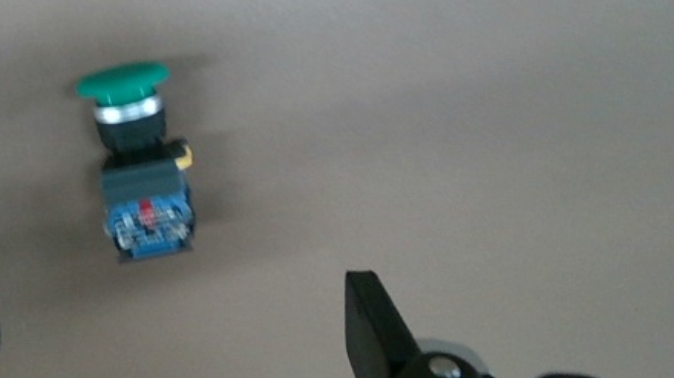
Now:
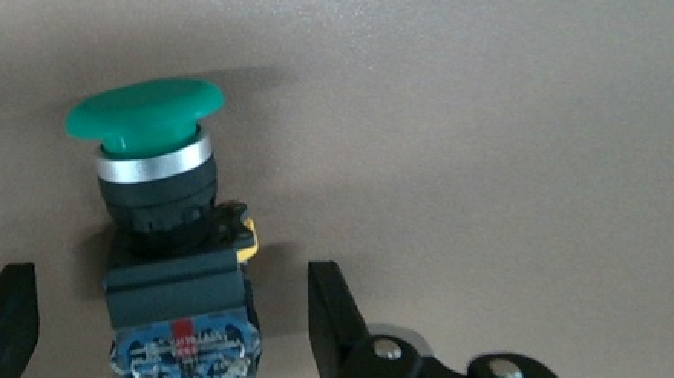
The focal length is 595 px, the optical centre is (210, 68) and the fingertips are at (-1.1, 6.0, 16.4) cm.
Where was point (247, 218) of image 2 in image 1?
[184, 144]
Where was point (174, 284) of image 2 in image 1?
[140, 180]
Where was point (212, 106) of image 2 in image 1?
[162, 78]
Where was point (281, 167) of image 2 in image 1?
[210, 117]
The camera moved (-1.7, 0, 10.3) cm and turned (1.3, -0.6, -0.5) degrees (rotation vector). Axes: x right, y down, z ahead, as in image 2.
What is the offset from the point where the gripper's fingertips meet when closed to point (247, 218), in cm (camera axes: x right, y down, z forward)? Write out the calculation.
Same point in image 1: (184, 144)
Lens distortion: small
Corrected for the turn = (184, 144) rotated by (-1.3, 0.6, 0.5) degrees = (189, 158)
Shift in y = 158 - 218 = -60 px
Pixels from centre = 158 - 68 = 90 px
Depth = (focal length · move down - pixels from centre · move ahead) / shift = (595 · 0 - 90 · 10.3) / (-60) = (0 - 927) / (-60) = -927 / (-60) = 15.4 cm
Right of the camera = (x - centre x) · depth / focal length = (247 - 210) · 15.4 / 595 = 1.0 cm
Down from the camera = (y - centre y) · depth / focal length = (218 - 68) · 15.4 / 595 = 3.9 cm
Offset = (right, down, depth) - fingertips = (1.0, 3.9, 15.4) - (-1.1, 6.0, 16.4) = (2.1, -2.1, -1.0) cm
Would the fingertips close on that exact spot? no
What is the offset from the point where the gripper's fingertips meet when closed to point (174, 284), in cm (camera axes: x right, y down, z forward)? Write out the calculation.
Same point in image 1: (140, 180)
Lens distortion: small
Corrected for the turn = (140, 180) rotated by (-1.3, 0.6, 0.5) degrees = (145, 193)
Shift in y = 193 - 284 = -91 px
Pixels from centre = 193 - 68 = 125 px
Depth = (focal length · move down - pixels from centre · move ahead) / shift = (595 · 0 - 125 · 10.3) / (-91) = (0 - 1287.5) / (-91) = -1287.5 / (-91) = 14.1 cm
Right of the camera = (x - centre x) · depth / focal length = (174 - 210) · 14.1 / 595 = -0.9 cm
Down from the camera = (y - centre y) · depth / focal length = (284 - 68) · 14.1 / 595 = 5.1 cm
Offset = (right, down, depth) - fingertips = (-0.9, 5.1, 14.1) - (-1.1, 6.0, 16.4) = (0.2, -0.9, -2.3) cm
Would the fingertips close on that exact spot? maybe
